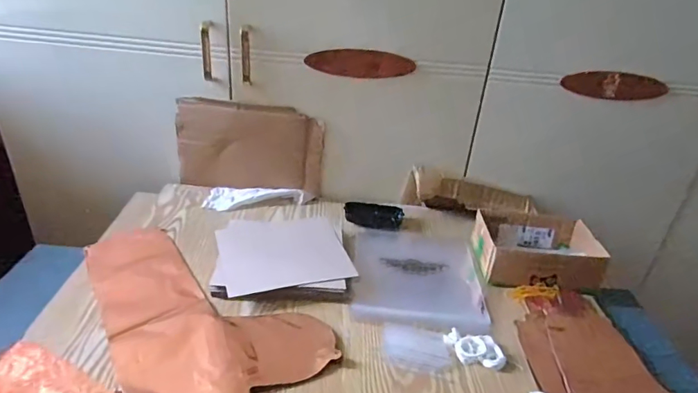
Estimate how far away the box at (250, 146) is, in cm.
88.1
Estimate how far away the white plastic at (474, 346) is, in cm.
60.0
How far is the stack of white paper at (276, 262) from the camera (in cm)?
72.0
